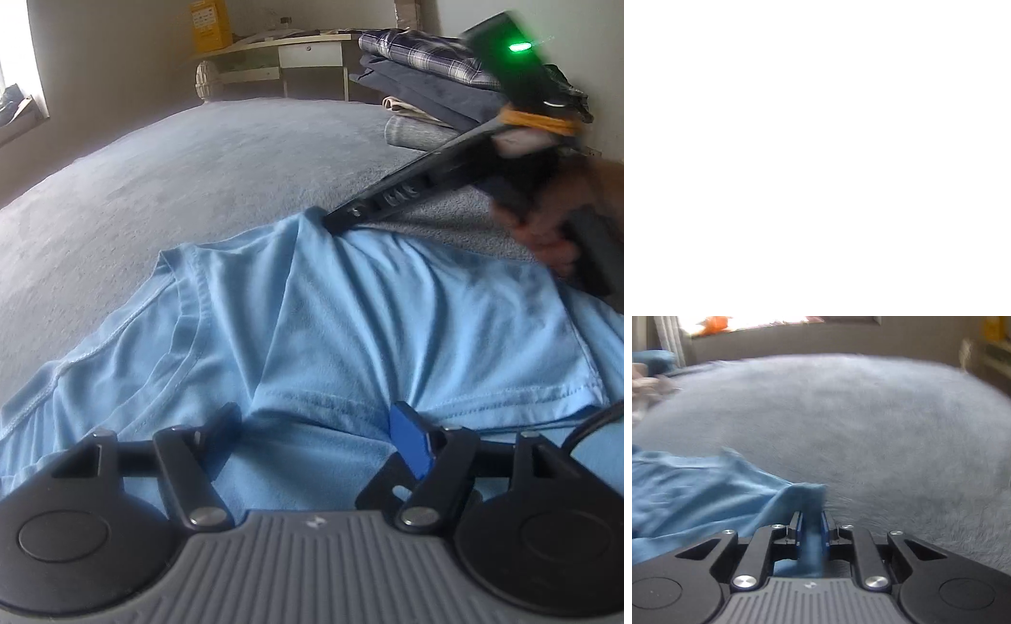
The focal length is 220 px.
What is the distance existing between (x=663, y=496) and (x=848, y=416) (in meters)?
0.275

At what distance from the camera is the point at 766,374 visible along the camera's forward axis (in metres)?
0.656

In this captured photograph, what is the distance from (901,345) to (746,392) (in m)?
1.236

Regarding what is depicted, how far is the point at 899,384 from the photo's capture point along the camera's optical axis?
0.466 m

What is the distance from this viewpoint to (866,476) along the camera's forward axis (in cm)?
21.8

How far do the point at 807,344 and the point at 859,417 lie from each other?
4.215 feet

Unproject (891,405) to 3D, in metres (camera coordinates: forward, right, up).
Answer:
(0.363, 0.121, 0.110)

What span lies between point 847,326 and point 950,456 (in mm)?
1387

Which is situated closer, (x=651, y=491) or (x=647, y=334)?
(x=651, y=491)

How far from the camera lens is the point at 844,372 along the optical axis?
0.587 metres

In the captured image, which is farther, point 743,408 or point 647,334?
point 647,334

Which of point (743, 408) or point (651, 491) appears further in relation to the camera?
point (743, 408)

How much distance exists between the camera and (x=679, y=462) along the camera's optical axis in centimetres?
24.1

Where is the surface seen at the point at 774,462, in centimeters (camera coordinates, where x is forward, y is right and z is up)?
(25.1, -5.3, 0.8)

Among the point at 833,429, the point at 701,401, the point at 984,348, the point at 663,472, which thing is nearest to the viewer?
the point at 663,472

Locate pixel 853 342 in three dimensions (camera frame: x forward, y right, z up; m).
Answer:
(1.313, 0.220, 0.842)

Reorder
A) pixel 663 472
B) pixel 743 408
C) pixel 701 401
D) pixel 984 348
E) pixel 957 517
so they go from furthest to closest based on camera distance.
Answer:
pixel 984 348 > pixel 701 401 > pixel 743 408 > pixel 663 472 > pixel 957 517

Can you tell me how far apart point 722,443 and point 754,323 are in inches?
86.28

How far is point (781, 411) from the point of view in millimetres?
374

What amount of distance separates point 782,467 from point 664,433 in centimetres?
31.1

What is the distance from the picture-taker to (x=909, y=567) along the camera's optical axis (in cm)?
6.4

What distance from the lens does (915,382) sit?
48.5cm

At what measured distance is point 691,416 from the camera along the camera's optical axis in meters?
0.427
